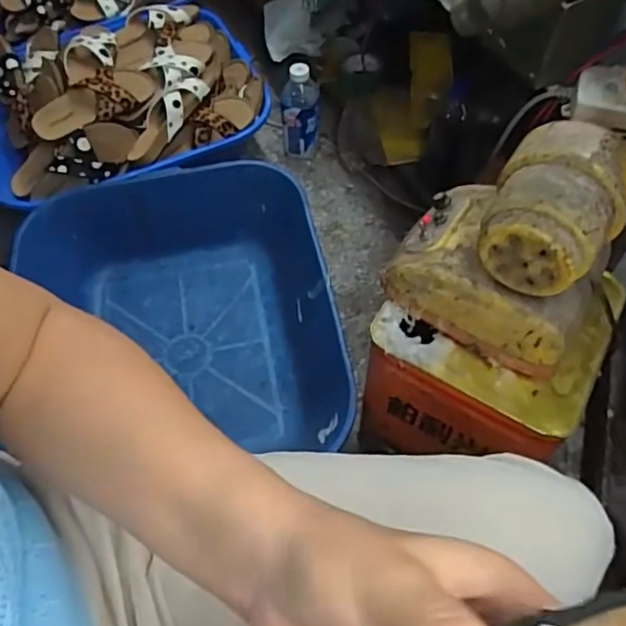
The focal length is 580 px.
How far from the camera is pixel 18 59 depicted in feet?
3.95

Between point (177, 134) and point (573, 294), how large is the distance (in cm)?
80.4

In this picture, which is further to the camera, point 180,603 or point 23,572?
point 180,603

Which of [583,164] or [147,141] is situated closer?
[583,164]

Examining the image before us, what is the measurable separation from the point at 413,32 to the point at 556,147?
0.85m

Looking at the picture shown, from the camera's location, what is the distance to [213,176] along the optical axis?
107.7cm

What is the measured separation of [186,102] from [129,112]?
11.7 centimetres

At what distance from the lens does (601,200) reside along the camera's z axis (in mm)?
539

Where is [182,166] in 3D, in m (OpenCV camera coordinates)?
(-0.252, -0.283, 1.078)

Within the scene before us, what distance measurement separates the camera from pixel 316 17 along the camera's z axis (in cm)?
138.2

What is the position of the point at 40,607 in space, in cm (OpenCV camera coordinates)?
(-14.1, 14.9, 30.7)

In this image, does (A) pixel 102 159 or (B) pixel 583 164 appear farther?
(A) pixel 102 159

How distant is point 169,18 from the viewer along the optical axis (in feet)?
4.10

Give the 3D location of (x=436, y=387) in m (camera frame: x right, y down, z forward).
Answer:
(0.138, 0.081, 0.675)

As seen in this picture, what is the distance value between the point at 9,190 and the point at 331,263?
0.68 metres

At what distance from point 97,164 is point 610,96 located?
0.85m

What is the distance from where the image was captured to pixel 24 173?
111.3 cm

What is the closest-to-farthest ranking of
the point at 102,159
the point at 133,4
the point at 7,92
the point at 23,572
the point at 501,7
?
the point at 23,572 < the point at 501,7 < the point at 102,159 < the point at 7,92 < the point at 133,4

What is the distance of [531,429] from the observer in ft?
2.08

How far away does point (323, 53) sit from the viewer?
1.32 m

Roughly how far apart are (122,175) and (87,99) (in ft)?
0.54

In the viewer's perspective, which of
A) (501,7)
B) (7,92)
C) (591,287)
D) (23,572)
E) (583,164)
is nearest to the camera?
(23,572)

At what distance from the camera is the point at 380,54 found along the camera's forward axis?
4.105ft
